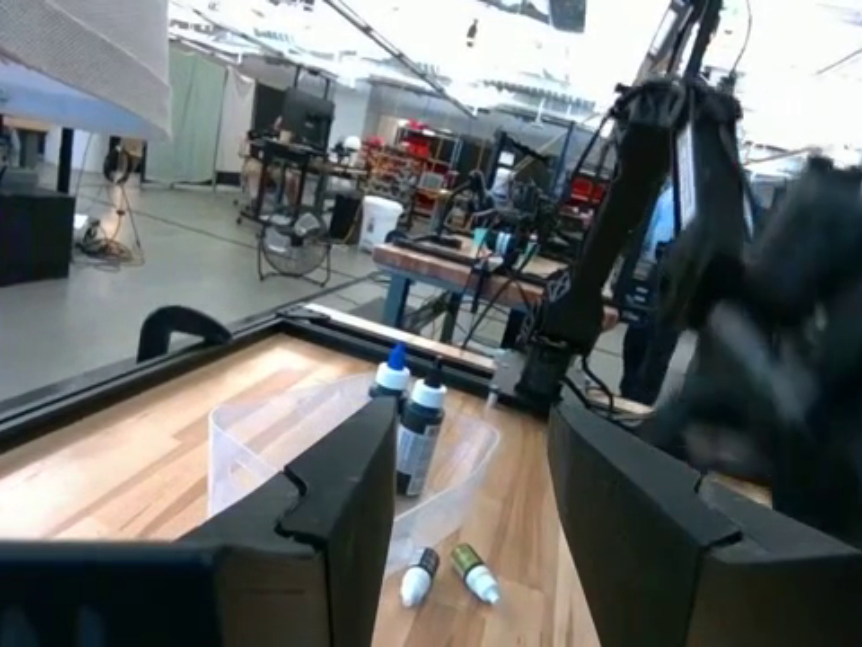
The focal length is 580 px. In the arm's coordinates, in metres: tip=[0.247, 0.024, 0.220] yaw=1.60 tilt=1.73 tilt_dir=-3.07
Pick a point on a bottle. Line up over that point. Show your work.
Bottle: pixel (469, 565)
Where the gripper would land: below the picture
Offset right in the picture ≈ 0.070 m
Offset up in the picture ≈ 0.284 m
Picture right, in the arm's axes = (cos(yaw), sin(yaw)) = (cos(1.60), sin(1.60)) = (-0.029, 1.000)
Picture up, in the arm's axes = (-sin(yaw), cos(yaw)) = (-1.000, -0.029)
Move = offset right × picture right + offset up × picture up = 0.070 × (-0.029, 1.000) + 0.284 × (-1.000, -0.029) = (-0.286, 0.062) m
New position = tip + move = (0.247, 0.024) + (-0.286, 0.062) = (-0.039, 0.086) m
Length of the move = √((-0.286)² + 0.062²) = 0.293 m
Lined up to begin with (within 0.02 m)? 0.293 ≥ 0.02, so no
